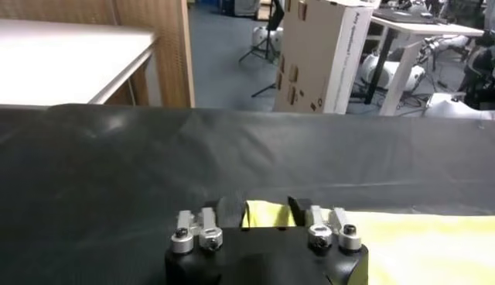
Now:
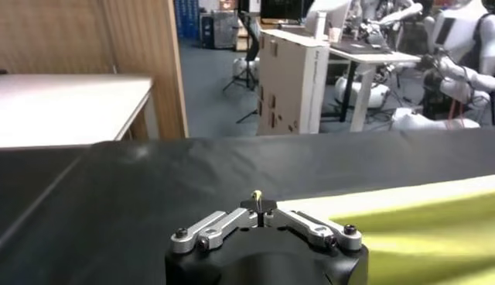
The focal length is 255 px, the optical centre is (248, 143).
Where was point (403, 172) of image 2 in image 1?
out of view
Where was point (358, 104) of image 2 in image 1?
[393, 84]
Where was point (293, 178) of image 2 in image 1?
[334, 181]
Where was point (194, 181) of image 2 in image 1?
[181, 174]
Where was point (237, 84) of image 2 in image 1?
[256, 54]
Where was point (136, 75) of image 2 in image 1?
[137, 29]
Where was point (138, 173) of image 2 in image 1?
[100, 154]
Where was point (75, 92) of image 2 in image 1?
[60, 42]
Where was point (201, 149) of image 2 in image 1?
[199, 124]
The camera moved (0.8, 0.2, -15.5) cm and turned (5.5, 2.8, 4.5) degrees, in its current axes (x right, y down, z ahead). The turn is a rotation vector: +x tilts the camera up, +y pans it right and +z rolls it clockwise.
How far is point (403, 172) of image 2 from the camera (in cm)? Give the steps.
Match in image 1: out of view, so can't triangulate
Depth: about 44.9 cm
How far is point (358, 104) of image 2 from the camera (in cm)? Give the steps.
Match in image 1: (393, 84)
Lens distortion: small
With the camera's turn undone = (393, 84) rotated by (-5.5, -2.8, -4.5) degrees = (371, 100)
Disparity in x = 371 - 358 = 13 px
Pixels from centre = 371 - 248 = 123 px
Depth = (focal length * move right - pixels from centre * move ahead) / disparity = (255 * 0.8 - 123 * (-15.5)) / 13 = (204 - (-1906.5)) / 13 = 2110.5 / 13 = 162.3 cm
